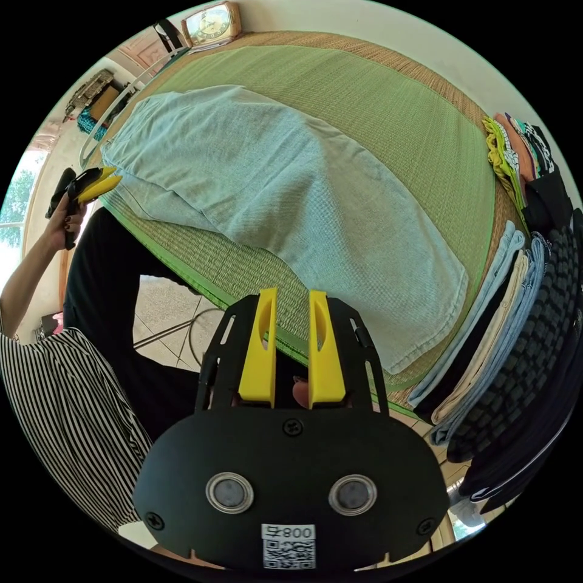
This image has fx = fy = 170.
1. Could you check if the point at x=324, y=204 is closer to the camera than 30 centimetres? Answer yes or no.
Yes
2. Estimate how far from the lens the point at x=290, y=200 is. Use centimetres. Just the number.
14
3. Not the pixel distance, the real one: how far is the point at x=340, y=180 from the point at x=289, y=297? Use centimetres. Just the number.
13
